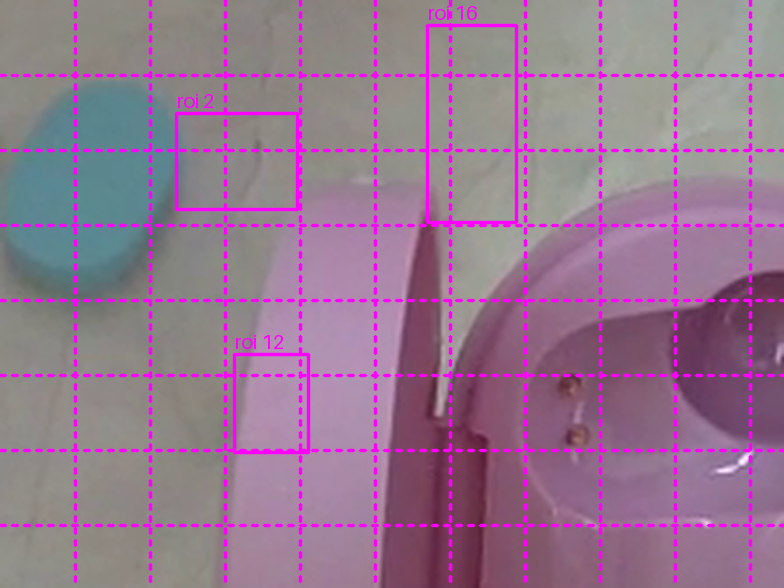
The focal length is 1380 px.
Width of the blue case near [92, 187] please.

The estimated width of the blue case near [92, 187] is 4.4cm.

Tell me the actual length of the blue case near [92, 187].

The span of the blue case near [92, 187] along its longest direction is 6.1cm.

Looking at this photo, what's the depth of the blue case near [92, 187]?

Judging by eye, the blue case near [92, 187] is 36.9cm from the camera.

